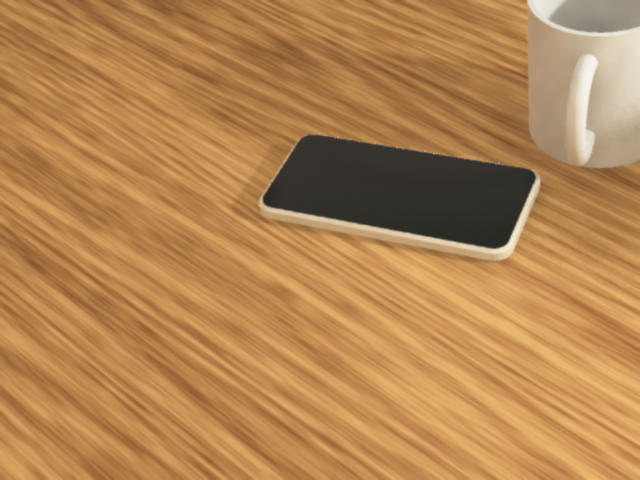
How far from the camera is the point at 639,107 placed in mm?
662

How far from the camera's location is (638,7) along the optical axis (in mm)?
691

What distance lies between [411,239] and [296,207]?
0.224ft

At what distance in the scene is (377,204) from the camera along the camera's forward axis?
674 mm

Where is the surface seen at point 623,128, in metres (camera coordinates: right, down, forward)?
(0.161, -0.059, 0.668)

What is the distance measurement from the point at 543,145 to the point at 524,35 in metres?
0.116

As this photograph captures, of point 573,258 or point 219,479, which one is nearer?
point 219,479

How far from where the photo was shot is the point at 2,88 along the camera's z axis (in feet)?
2.677

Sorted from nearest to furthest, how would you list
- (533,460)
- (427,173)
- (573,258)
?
(533,460), (573,258), (427,173)

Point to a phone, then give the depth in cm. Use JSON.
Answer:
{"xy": [403, 196], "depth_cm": 67.7}

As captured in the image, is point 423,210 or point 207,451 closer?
point 207,451

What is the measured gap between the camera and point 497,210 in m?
0.659

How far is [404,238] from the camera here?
0.656 meters

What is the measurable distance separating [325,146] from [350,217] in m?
0.064

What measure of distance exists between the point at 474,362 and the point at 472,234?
0.265 feet

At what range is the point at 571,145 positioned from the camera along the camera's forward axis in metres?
0.635

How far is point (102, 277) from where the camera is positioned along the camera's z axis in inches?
26.43

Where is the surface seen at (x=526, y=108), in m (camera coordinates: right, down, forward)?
(0.120, -0.077, 0.733)
